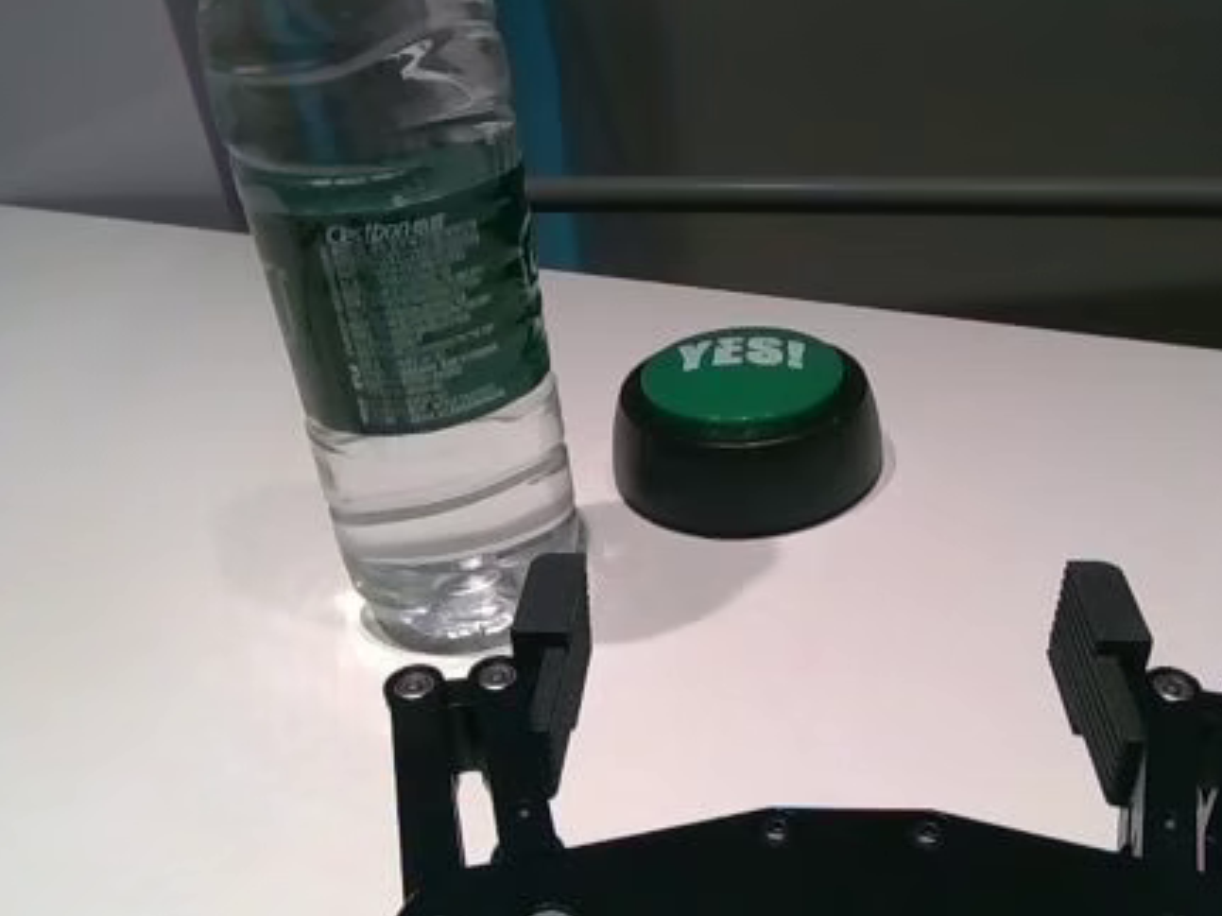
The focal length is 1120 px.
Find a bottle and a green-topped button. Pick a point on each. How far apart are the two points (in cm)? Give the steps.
Bottle: pixel (355, 63), depth ≈ 21.6 cm
Green-topped button: pixel (747, 423), depth ≈ 32.7 cm
Gap across the image ≈ 10.1 cm
Depth gap = 32.7 - 21.6 = 11.1 cm
Distance = √(gap across the image² + depth gap²) = √(10.1² + 11.1²) = 15.0 cm
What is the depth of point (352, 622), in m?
0.315
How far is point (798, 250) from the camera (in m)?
1.013
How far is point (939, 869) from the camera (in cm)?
11.0
